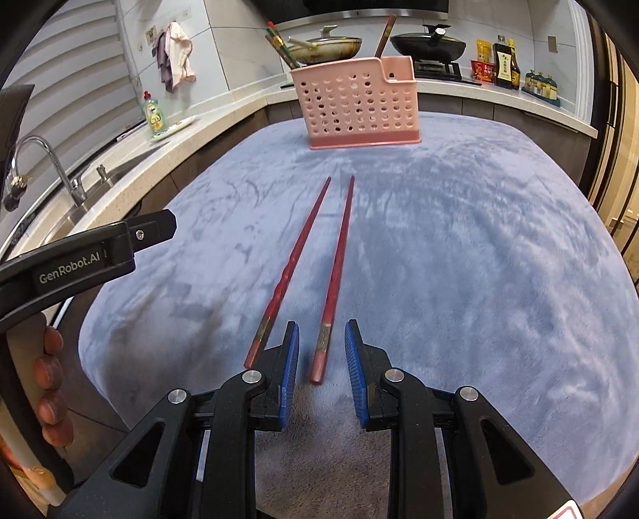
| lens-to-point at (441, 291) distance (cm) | 16 |
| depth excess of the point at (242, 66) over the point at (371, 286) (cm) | 56 |
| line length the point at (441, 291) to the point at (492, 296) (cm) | 4 |
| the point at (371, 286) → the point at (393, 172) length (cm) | 18 |
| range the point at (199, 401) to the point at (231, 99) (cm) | 100 |
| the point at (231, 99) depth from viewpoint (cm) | 73 |
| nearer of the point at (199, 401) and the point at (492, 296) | point at (199, 401) |
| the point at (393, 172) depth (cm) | 28 |
